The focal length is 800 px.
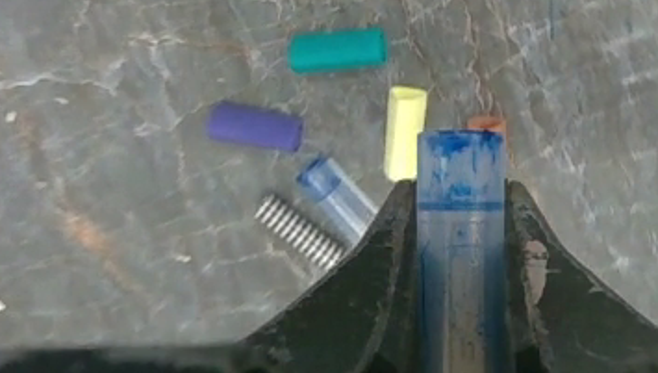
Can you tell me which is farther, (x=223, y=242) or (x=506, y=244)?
(x=223, y=242)

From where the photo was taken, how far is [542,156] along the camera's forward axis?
0.868ft

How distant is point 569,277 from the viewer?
0.313 ft

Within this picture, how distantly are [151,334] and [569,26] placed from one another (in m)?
0.20

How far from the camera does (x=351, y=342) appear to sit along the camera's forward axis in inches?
3.18

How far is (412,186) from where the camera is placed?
140 mm

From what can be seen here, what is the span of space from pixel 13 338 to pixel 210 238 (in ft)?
0.34

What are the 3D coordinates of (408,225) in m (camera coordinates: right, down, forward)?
(0.012, 0.006, 0.119)

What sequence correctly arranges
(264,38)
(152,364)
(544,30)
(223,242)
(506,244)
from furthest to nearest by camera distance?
(223,242) → (264,38) → (544,30) → (506,244) → (152,364)

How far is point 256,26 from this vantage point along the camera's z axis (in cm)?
27.1

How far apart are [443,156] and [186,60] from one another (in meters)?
0.18

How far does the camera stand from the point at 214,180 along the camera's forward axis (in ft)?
0.99

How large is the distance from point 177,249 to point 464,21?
14.1 cm

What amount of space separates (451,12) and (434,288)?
6.06 inches

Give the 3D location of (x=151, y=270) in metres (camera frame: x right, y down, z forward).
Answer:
(-0.065, 0.030, 0.326)

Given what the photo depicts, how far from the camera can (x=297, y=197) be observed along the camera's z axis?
0.30 m

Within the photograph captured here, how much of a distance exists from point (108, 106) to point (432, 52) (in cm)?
11.8

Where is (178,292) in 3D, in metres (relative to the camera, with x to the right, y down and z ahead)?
(-0.055, 0.039, 0.328)

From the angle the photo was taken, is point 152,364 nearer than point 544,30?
Yes

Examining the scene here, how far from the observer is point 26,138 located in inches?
12.34

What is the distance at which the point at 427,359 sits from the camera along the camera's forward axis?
4.40 inches

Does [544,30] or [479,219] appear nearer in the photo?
[479,219]

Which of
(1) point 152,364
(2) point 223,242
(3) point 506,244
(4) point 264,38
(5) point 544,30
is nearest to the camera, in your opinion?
(1) point 152,364
